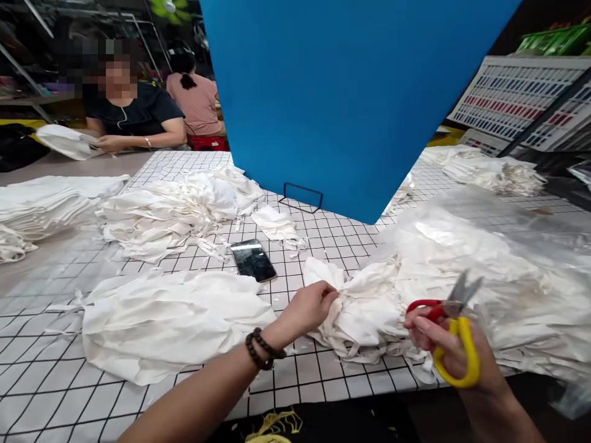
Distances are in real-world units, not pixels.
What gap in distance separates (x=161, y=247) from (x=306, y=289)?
0.412 metres

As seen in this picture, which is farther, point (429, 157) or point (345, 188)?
point (429, 157)

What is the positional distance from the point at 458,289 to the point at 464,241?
29.8cm

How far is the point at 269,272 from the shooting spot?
0.468 meters

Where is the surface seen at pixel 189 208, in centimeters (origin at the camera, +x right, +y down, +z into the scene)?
(-30.6, -4.9, 58.2)

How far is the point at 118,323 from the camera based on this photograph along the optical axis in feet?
1.169

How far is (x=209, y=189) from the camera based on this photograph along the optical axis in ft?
1.980

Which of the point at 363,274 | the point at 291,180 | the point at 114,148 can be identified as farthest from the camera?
the point at 114,148

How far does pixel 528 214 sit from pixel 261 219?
99.0cm

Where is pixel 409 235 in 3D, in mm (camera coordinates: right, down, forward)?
(256, 41, 419)

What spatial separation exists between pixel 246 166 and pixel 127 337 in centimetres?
66.5

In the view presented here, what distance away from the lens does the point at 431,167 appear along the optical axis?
39.57 inches

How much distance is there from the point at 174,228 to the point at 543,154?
1.963 m

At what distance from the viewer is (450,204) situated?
68.1 cm

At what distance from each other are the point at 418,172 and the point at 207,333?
1.137 m

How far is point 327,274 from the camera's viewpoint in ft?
1.470

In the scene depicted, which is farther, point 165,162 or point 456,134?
point 456,134

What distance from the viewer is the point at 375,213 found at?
0.580m

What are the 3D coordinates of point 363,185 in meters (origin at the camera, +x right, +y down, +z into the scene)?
(0.191, -0.133, 0.527)

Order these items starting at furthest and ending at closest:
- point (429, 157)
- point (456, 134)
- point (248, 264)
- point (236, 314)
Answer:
point (456, 134) > point (429, 157) > point (248, 264) > point (236, 314)

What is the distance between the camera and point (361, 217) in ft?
2.017

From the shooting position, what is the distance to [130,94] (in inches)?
37.41

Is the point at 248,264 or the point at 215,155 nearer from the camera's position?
the point at 248,264
